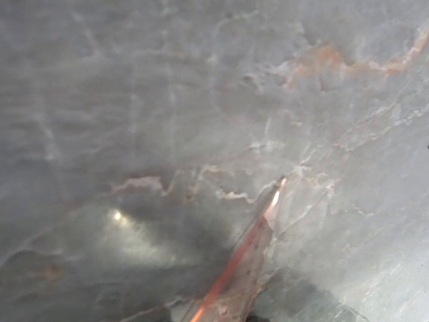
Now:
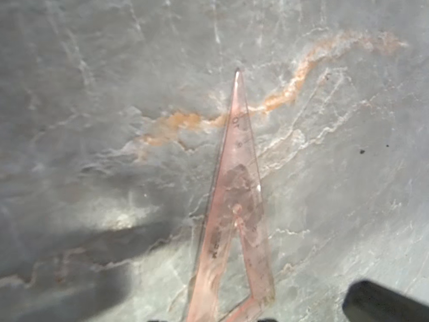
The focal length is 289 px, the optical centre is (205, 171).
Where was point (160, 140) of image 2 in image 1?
[307, 70]
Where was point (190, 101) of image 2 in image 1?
[340, 37]
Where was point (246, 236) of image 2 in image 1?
[331, 202]
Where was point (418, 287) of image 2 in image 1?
[418, 300]
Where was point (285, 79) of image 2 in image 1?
[408, 45]
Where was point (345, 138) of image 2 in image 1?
[424, 127]
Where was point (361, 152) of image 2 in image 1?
out of view
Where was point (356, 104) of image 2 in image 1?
out of view
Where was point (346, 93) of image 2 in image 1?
out of view
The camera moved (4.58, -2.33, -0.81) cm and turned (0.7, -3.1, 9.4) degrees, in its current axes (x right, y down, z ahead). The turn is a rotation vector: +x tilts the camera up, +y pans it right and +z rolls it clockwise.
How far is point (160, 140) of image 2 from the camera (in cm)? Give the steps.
Match in image 1: (307, 70)
Lens distortion: small, but non-square pixels can throw off triangulation
Depth ≈ 9.5 cm
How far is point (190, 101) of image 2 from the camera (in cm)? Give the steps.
Match in image 1: (340, 37)
Lens distortion: small, but non-square pixels can throw off triangulation
Depth ≈ 9.8 cm
